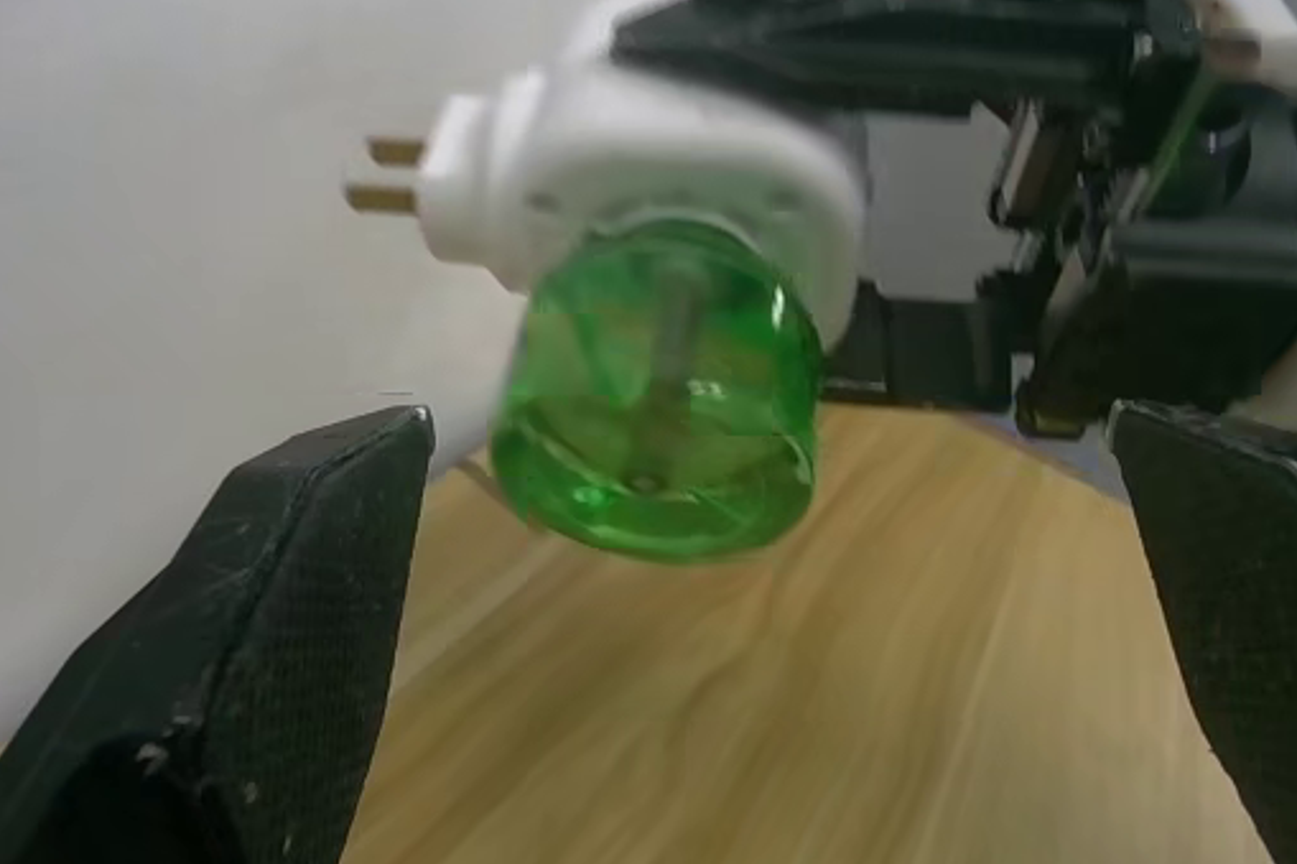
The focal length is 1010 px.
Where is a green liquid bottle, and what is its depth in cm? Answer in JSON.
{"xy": [653, 437], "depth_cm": 13.3}
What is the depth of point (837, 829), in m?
0.265
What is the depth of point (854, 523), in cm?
40.3
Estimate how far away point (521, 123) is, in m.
0.143
